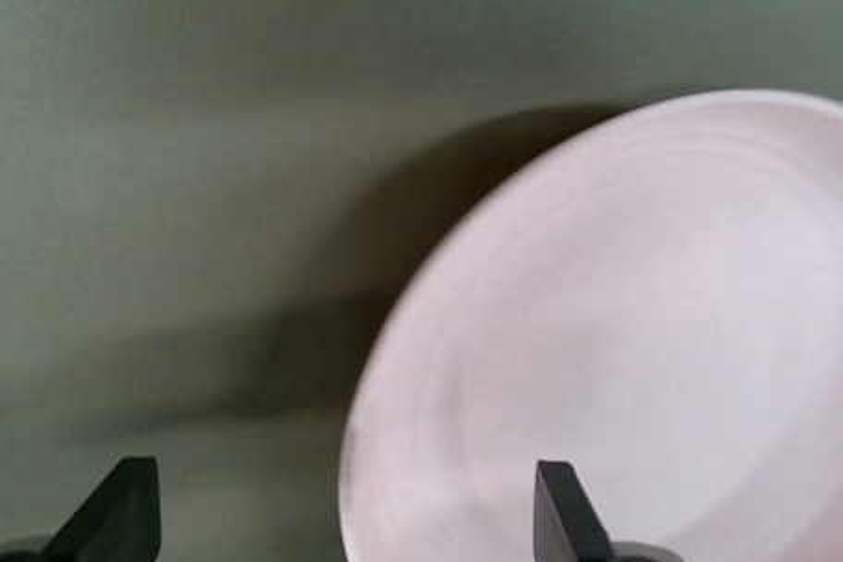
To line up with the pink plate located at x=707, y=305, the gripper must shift right.
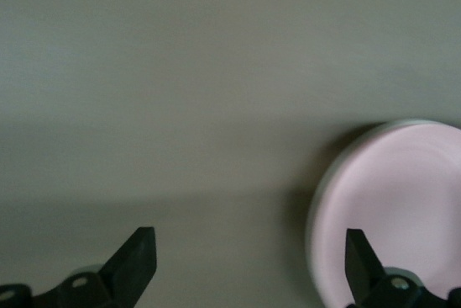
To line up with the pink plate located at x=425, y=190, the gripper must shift right.
